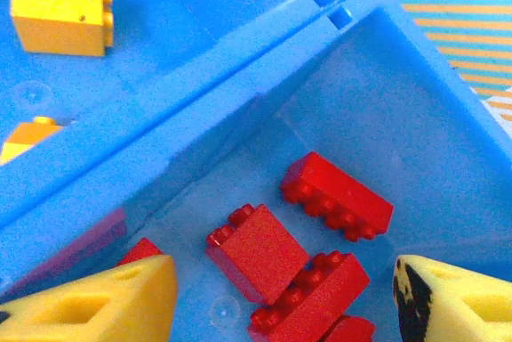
Question: What advance is still needed to bring the fingertips level with the yellow brick near [60, 5]?
Answer: 0.114 metres

Question: What advance is still needed to bring the fingertips level with the red rectangular plastic brick near [332, 195]?
Answer: 0.100 metres

Question: Left or right: which way must the jaws travel to line up with the red rectangular plastic brick near [332, 195]?
Answer: Right

Question: Looking at the image, how far left or right of the fingertips is the yellow brick near [60, 5]?
Answer: Left 0.111 metres

